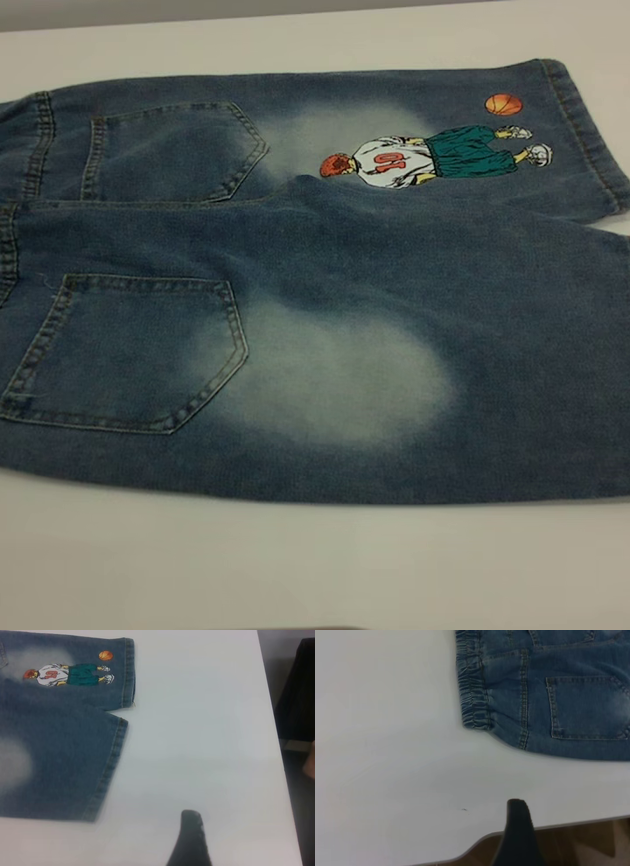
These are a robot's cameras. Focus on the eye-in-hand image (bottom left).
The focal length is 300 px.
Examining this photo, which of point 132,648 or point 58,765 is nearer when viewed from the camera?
point 58,765

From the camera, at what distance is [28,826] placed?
412 millimetres

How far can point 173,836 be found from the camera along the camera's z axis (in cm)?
40.5

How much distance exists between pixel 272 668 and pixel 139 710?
685 millimetres

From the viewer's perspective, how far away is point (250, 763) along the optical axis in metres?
0.470

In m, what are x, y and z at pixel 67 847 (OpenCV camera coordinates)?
(-0.114, 0.127, 0.396)

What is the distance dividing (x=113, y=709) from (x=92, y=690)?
65 mm

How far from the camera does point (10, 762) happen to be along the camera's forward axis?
0.464m

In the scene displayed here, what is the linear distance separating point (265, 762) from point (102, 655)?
0.386 metres

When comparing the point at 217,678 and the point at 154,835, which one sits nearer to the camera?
the point at 154,835

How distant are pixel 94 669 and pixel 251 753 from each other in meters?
0.342

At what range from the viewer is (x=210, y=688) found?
55.7cm

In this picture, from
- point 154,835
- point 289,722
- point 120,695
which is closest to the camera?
point 154,835

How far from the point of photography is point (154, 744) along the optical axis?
1.594 ft

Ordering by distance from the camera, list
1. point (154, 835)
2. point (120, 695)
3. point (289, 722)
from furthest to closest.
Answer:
point (289, 722) → point (120, 695) → point (154, 835)

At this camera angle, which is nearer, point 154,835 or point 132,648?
point 154,835

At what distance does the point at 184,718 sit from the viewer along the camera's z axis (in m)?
0.517

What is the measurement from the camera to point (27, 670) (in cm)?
59.4

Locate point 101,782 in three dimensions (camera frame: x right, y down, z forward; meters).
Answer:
(-0.081, 0.048, 0.451)

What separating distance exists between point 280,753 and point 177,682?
0.737ft

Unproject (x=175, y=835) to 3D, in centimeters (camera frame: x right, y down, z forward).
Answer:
(2.8, 11.4, 40.7)

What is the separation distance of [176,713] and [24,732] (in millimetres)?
255

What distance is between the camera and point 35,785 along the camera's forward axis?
1.465 ft
